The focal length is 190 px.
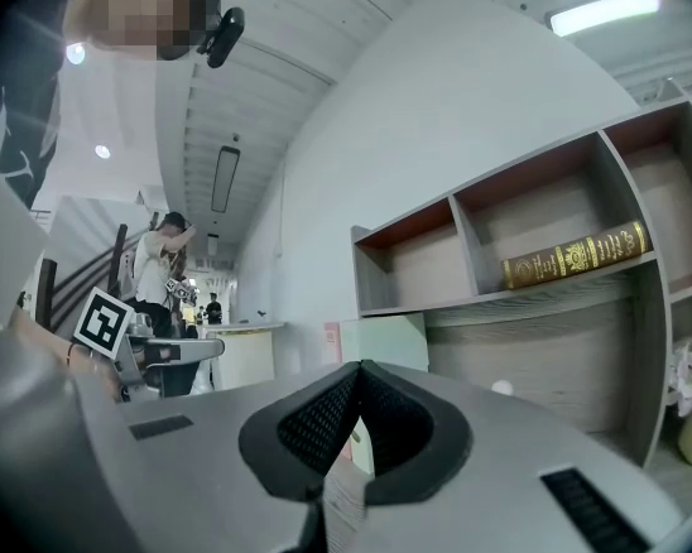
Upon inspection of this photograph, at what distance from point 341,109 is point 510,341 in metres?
1.457

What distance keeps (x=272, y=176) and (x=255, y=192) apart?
49.8cm

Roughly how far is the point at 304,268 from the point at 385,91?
1062mm

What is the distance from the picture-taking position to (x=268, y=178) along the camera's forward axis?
236.5 centimetres

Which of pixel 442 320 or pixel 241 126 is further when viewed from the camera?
pixel 241 126

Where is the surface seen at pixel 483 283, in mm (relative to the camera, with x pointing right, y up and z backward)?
(261, -16, -313)

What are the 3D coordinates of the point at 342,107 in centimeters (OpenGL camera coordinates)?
(-3.6, 108.4, -97.8)

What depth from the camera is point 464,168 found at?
42.3 centimetres

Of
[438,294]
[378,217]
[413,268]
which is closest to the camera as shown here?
[438,294]

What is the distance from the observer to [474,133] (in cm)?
38.8

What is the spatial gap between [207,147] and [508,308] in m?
2.790

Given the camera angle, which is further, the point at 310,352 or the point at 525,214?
the point at 310,352

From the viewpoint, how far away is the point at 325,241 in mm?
992

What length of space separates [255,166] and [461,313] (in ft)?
8.750

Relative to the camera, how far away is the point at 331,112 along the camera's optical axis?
3.610ft

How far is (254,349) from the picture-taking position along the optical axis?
895 mm

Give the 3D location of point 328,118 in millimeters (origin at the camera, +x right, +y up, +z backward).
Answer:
(-138, 1131, -1119)

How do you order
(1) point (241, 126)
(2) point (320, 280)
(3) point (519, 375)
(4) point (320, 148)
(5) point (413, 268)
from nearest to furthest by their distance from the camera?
1. (3) point (519, 375)
2. (5) point (413, 268)
3. (2) point (320, 280)
4. (4) point (320, 148)
5. (1) point (241, 126)

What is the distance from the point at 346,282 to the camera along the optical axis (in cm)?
82.3

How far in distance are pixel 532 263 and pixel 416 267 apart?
343 millimetres

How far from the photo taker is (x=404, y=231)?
49.7 cm

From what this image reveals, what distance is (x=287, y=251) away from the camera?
57.03 inches

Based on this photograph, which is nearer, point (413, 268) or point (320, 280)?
point (413, 268)
